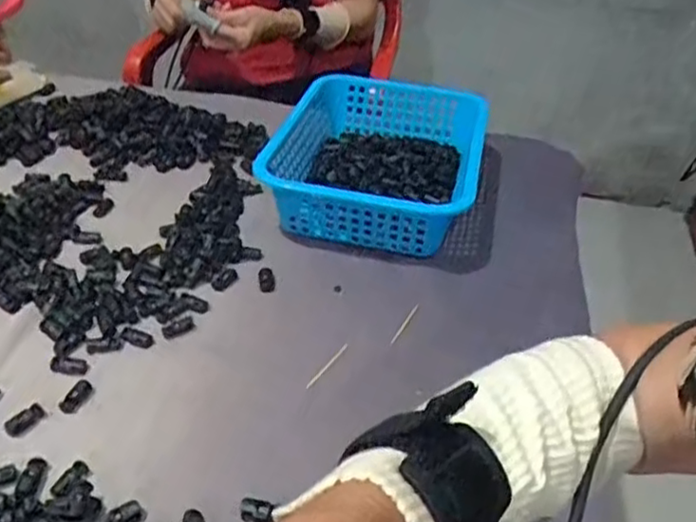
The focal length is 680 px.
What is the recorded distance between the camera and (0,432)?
49.5 cm

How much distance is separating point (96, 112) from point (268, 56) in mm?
306

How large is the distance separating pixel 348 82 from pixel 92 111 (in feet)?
1.104

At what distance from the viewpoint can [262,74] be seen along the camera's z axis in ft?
3.638

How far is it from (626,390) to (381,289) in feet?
1.312

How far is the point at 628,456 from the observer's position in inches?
11.44

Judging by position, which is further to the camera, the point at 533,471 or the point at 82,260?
the point at 82,260

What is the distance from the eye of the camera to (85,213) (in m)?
0.730

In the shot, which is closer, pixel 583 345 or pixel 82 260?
pixel 583 345

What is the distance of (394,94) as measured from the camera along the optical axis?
0.880 metres

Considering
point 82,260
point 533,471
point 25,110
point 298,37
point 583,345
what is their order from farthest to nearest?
point 298,37
point 25,110
point 82,260
point 583,345
point 533,471

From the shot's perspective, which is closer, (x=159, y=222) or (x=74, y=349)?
(x=74, y=349)

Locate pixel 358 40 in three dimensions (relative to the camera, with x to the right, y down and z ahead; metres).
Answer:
(0.018, -0.383, 1.182)

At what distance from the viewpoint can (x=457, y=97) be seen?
0.848m

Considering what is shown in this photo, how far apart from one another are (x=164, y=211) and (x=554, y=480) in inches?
22.15

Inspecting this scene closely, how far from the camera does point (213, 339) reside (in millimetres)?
594

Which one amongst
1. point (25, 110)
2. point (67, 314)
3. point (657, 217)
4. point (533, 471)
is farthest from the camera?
point (657, 217)

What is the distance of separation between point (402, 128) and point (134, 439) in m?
0.567

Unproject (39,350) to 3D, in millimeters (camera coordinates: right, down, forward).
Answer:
(-255, 74, 564)

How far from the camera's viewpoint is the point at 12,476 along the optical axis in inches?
18.02

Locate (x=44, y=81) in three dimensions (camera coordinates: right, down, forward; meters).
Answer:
(-0.437, -0.259, 0.981)

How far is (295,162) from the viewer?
77.0 cm

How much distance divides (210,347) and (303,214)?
0.582ft
